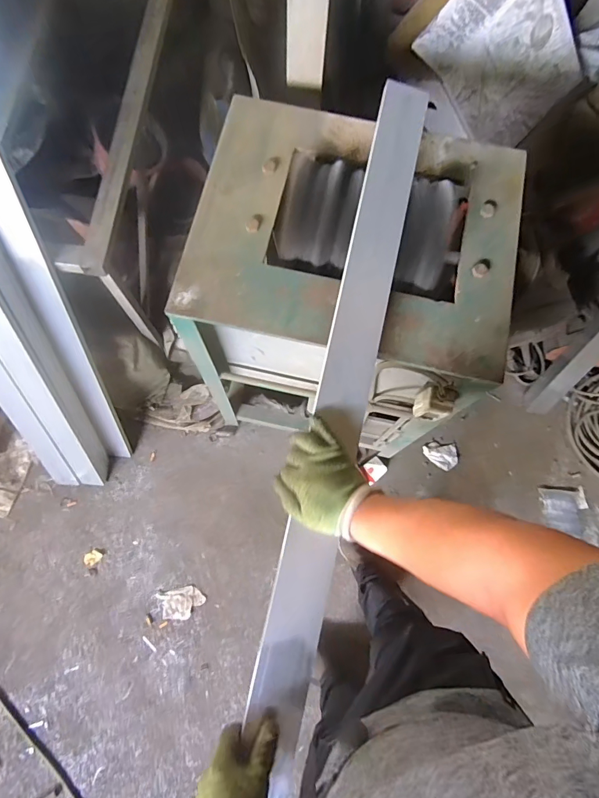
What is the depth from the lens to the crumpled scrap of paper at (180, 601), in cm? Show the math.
Opposite edges: (157, 608), (206, 597)
Actual span parallel to the image plane ≈ 16.0 cm
Apparent span = sqrt((206 - 157)^2 + (608 - 597)^2) = 50 px
Focal length ≈ 410 px
Depth = focal length * actual span / apparent span = 410 * 16.0 / 50 = 131.2 cm
